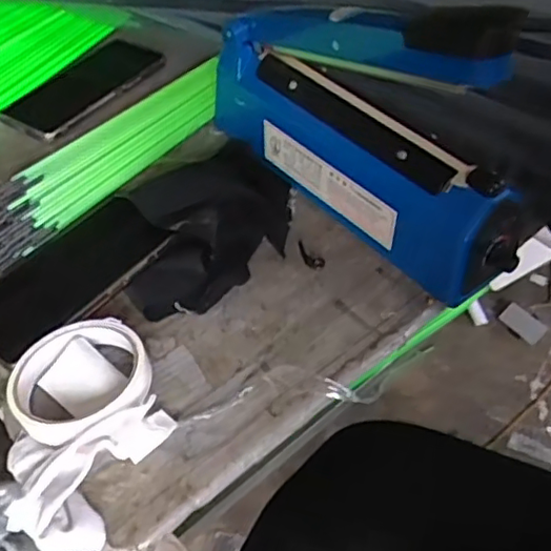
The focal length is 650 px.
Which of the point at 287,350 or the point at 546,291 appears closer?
the point at 287,350

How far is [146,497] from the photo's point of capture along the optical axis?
37.9 centimetres

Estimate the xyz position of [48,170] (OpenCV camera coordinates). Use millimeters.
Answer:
(-182, -84, 529)

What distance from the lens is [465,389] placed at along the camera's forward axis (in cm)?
122.0

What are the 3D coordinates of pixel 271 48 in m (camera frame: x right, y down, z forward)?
(-0.003, -0.182, 0.530)

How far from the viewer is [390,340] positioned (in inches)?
17.49

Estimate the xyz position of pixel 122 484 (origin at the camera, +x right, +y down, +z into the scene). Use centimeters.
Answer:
(-9.2, 12.5, 38.5)

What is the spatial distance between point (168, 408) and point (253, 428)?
0.188 feet

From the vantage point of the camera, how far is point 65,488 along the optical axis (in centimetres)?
37.0

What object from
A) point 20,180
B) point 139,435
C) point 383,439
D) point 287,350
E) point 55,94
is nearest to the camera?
point 139,435

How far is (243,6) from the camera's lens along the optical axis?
61.7cm

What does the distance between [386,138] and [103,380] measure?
10.15 inches

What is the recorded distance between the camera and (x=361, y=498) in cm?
61.7

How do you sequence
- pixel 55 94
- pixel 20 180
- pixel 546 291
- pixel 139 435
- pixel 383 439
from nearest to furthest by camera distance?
pixel 139 435 → pixel 20 180 → pixel 383 439 → pixel 55 94 → pixel 546 291

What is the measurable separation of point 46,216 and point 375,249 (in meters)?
0.26

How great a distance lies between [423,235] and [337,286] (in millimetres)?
73

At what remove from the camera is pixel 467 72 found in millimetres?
374

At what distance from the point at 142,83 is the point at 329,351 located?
1.258 feet

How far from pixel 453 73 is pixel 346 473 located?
0.39m

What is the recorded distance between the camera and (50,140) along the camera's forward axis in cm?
61.1

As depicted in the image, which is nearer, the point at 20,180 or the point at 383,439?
the point at 20,180

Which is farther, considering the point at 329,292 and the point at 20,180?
the point at 20,180

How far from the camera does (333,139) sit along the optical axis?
19.40 inches
